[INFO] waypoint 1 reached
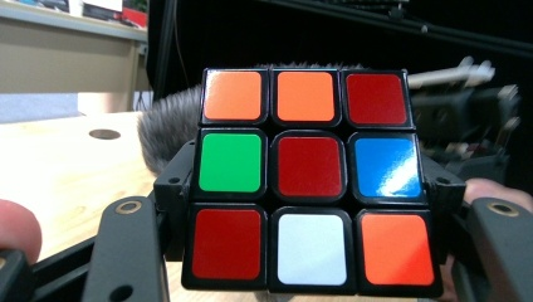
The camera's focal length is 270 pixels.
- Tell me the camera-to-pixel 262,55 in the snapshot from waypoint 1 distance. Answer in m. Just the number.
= 1.281
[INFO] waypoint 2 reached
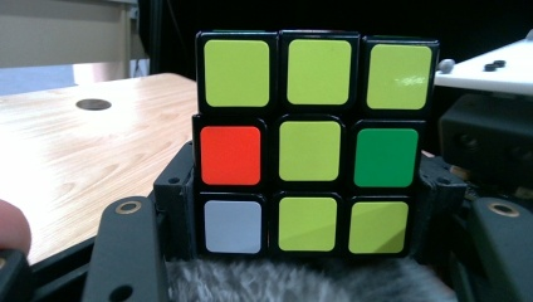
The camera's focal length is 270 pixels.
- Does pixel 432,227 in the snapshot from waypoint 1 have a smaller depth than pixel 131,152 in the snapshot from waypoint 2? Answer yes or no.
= Yes
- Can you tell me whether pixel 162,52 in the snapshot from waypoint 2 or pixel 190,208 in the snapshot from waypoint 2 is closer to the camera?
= pixel 190,208 in the snapshot from waypoint 2
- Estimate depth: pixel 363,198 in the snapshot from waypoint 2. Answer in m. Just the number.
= 0.080
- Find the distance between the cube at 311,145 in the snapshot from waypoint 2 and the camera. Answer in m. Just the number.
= 0.075
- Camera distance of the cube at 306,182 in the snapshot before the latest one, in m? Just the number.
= 0.076
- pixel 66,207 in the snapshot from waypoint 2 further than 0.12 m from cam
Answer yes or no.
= Yes
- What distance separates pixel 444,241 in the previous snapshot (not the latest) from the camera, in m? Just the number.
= 0.075
